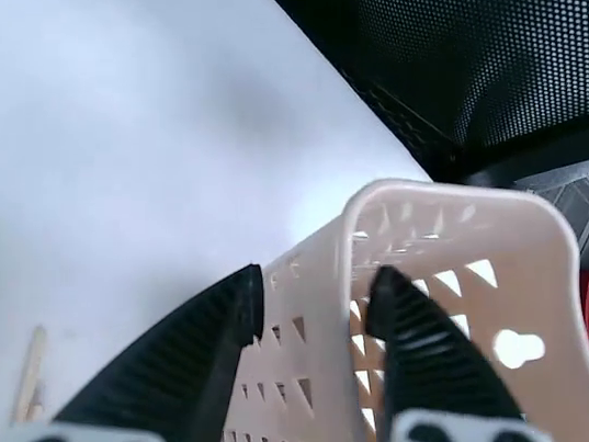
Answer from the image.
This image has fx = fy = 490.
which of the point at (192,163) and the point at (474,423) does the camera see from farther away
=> The point at (192,163) is the farther one.
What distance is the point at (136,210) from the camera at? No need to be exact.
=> Depth: 254 millimeters.
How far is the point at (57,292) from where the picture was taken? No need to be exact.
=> 226 millimeters.
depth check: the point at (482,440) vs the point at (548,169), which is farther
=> The point at (548,169) is deeper.
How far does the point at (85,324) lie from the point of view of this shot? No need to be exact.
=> Roughly 226 millimeters.
